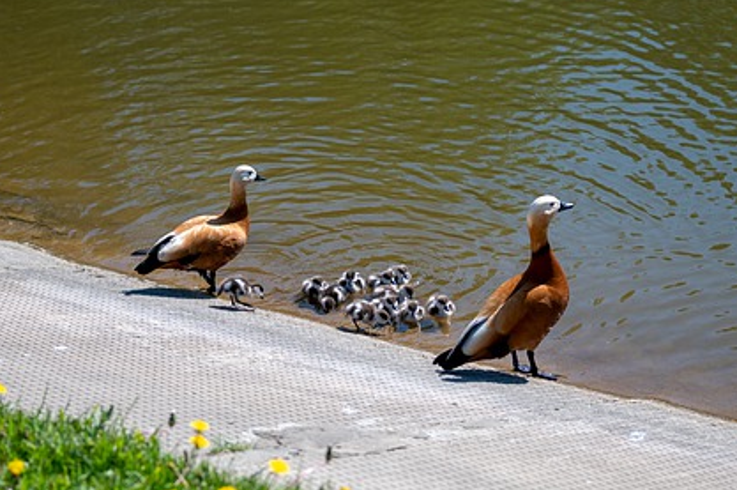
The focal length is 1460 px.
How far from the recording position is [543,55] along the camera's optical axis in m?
16.2

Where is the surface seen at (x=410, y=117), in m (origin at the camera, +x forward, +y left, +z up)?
(14.54, -0.42, 1.27)

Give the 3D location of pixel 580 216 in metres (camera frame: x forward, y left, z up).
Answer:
(12.18, -1.77, 0.24)

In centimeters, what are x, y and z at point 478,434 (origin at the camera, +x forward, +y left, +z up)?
(693, -52, -90)

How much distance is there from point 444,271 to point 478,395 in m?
3.59

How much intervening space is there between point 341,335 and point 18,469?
468 centimetres

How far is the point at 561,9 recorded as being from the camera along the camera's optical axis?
17640mm

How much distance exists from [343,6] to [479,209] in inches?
258

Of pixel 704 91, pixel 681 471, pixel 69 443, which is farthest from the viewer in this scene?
pixel 704 91

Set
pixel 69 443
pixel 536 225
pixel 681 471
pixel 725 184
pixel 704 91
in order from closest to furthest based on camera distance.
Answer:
pixel 69 443 < pixel 681 471 < pixel 536 225 < pixel 725 184 < pixel 704 91

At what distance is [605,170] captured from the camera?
43.0 ft

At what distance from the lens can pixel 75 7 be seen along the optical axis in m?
19.0

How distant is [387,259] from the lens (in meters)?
11.7

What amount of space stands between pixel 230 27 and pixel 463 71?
3499mm

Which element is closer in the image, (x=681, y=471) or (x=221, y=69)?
(x=681, y=471)

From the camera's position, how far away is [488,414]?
24.3 ft

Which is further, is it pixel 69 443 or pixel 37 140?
pixel 37 140

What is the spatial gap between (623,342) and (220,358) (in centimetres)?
342

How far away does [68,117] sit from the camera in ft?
50.2

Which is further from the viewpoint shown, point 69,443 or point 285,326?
point 285,326

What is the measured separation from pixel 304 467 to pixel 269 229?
6524 millimetres

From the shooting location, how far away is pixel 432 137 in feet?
46.1

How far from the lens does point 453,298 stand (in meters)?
11.0
